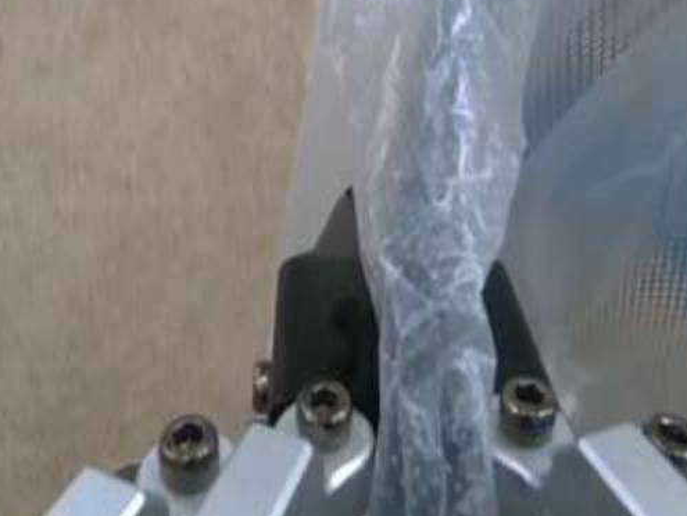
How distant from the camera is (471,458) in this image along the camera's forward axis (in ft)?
0.305

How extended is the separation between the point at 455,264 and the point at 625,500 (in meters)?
0.034

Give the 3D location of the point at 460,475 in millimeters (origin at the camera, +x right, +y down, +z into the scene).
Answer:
(16, 22, 93)

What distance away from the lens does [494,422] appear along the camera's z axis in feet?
0.317

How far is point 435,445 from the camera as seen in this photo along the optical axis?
9.4 centimetres

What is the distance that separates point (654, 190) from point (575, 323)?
0.149 feet

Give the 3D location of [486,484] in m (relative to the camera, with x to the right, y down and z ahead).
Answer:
(0.020, 0.023, 0.093)

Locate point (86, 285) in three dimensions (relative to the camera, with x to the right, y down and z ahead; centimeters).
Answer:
(-14.4, 1.1, 37.5)

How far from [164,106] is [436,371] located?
1.178 ft

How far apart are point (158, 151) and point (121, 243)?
5.1 cm

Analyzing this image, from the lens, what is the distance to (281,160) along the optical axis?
42.2 centimetres

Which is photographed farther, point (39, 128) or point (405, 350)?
point (39, 128)

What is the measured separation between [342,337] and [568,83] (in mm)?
108

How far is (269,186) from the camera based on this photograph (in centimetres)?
41.5

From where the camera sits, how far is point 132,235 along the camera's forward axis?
390 millimetres

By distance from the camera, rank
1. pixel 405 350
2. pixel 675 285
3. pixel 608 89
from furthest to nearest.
pixel 675 285 → pixel 608 89 → pixel 405 350

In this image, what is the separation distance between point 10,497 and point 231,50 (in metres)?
0.241

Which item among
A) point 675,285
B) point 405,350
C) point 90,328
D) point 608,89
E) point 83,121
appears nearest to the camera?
point 405,350

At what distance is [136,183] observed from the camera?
0.401 m

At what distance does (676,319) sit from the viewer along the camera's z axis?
0.727ft

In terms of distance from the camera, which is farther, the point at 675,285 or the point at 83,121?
the point at 83,121

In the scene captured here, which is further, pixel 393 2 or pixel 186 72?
pixel 186 72

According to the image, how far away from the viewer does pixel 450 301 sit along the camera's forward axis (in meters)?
0.098
